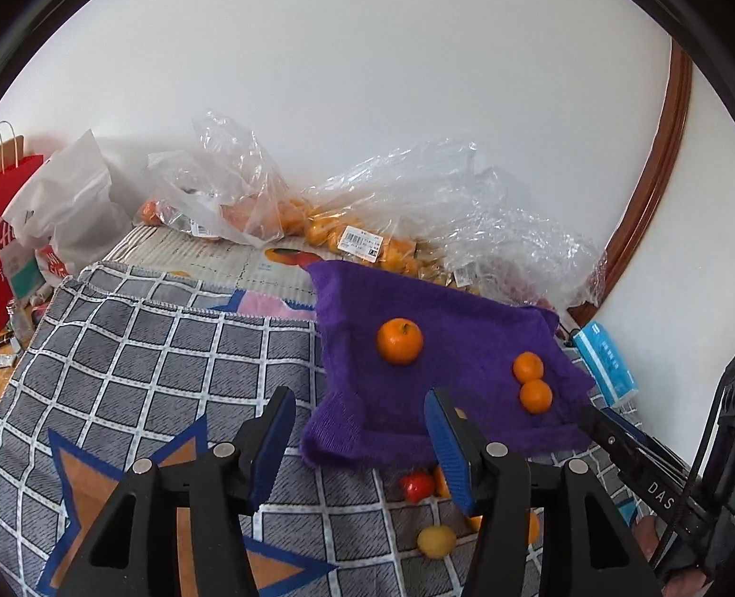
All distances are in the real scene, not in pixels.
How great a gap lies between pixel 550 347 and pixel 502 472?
14.91 inches

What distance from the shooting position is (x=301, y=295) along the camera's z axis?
305 millimetres

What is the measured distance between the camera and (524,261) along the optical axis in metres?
0.396

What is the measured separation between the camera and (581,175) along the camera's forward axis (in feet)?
1.481

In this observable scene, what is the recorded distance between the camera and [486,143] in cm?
41.5

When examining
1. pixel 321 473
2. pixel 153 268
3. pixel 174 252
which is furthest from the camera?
pixel 174 252

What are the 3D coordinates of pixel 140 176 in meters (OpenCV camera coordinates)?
(-0.391, -0.224, 0.362)

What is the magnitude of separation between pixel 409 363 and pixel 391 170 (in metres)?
0.261

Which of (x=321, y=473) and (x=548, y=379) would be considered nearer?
(x=321, y=473)

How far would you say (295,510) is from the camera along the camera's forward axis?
0.134 metres

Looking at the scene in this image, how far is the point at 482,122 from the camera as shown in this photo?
392 mm

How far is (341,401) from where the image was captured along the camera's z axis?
16.9 cm

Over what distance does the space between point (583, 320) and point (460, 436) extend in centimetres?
79.4

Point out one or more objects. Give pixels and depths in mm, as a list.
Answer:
- grey checked cloth [152,359]: 178 mm
- yellow fruit [436,541]: 128 mm
- purple towel [460,321]: 363 mm
- red fruit [418,485]: 161 mm

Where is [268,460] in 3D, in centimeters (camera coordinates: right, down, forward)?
(-2.8, 4.5, 7.0)

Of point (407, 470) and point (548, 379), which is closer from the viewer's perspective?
point (407, 470)

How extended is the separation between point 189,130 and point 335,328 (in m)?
0.404

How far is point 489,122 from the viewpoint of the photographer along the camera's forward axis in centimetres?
39.1
